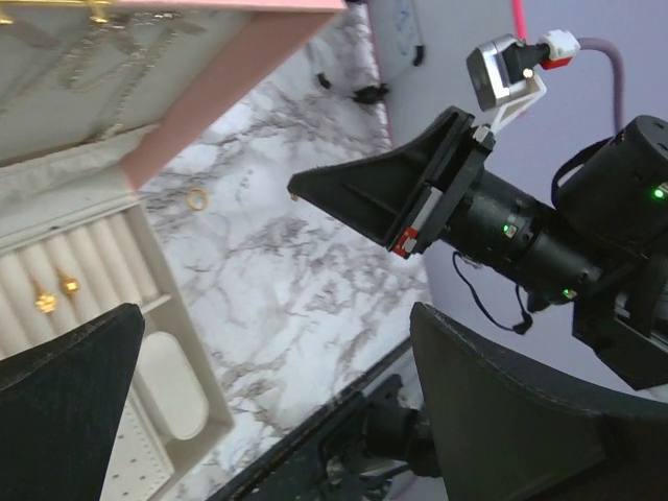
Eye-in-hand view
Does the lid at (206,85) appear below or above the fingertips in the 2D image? Above.
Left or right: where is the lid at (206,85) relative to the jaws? Left.
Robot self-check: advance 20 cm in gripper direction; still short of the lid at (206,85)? Nope.
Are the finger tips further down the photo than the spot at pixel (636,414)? Nope.
